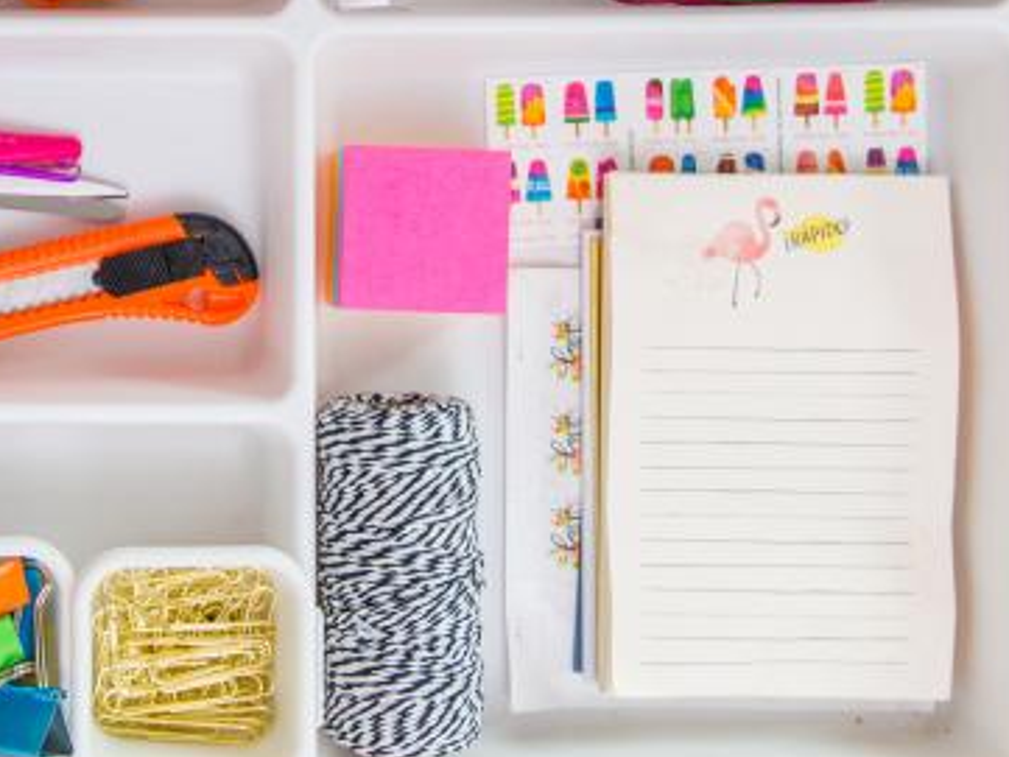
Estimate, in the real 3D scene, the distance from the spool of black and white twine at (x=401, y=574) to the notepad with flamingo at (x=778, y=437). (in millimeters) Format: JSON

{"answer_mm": 135}

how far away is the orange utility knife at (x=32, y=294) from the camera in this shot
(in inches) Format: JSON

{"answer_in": 28.5}

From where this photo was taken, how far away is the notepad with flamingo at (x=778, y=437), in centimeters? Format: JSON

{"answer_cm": 73.9}

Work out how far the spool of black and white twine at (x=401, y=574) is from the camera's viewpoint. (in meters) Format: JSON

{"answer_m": 0.707}

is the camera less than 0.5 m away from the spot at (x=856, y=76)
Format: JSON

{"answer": false}

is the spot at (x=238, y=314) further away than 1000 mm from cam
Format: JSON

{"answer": false}

